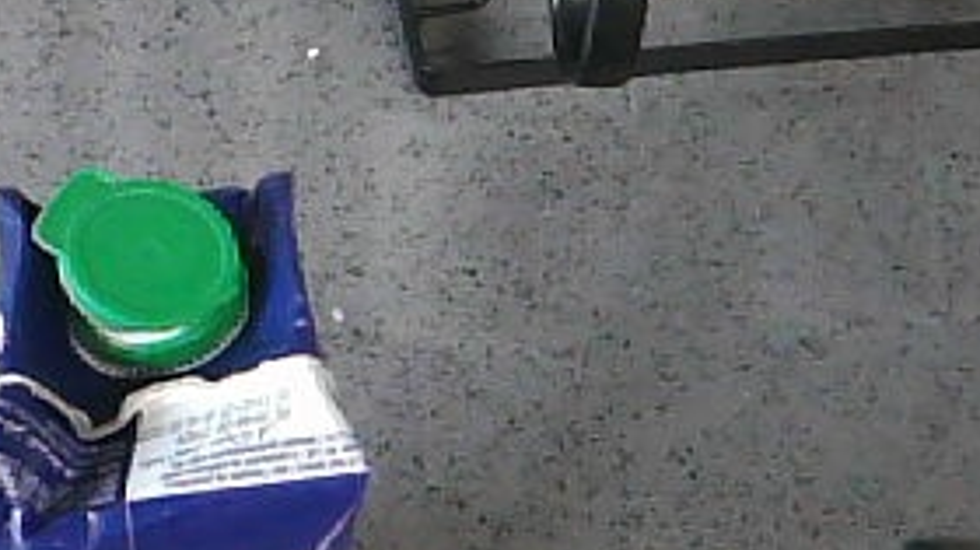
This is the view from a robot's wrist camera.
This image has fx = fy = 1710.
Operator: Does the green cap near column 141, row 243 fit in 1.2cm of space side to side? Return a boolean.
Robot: false
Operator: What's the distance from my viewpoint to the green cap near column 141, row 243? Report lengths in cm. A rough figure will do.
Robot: 29cm
